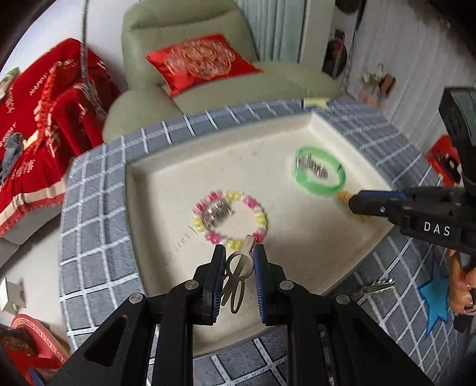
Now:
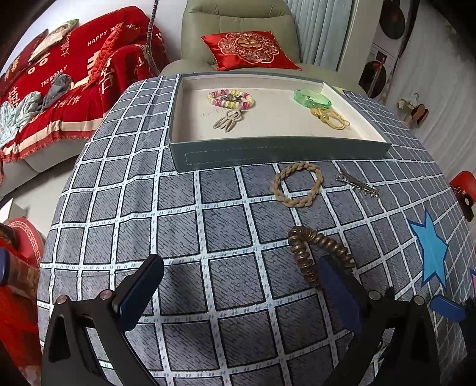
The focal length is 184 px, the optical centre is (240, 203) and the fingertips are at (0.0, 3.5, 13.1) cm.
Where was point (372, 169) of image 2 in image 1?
[387, 247]
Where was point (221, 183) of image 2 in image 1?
[241, 355]
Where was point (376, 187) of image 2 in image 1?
[392, 273]
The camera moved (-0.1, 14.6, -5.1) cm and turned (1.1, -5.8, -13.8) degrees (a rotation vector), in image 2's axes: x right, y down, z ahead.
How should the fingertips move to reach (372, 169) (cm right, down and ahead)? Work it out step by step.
Match in image 1: (387, 247)
Lens distortion: too large to triangulate
Depth ~ 19.9 cm
Right of the camera ~ 17.9 cm
Down from the camera ~ -4.5 cm
Offset = (right, down, depth) - fingertips = (17.9, -4.5, 19.9) - (0.0, 3.5, 13.1) = (17.9, -8.0, 6.8) cm
Between the fingers? no
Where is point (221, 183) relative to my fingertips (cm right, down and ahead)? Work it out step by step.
Match in image 1: (241, 355)
Lens distortion: too large to triangulate
Depth ~ 16.4 cm
Right of the camera = (x - centre x) * depth / focal length = (221 - 240) * 16.4 / 184 = -1.7 cm
Down from the camera = (y - centre y) * depth / focal length = (183 - 203) * 16.4 / 184 = -1.8 cm
Offset = (right, down, depth) - fingertips = (-1.7, -1.8, 16.4) - (0.0, 3.5, 13.1) = (-1.7, -5.3, 3.3) cm
Between the fingers? no
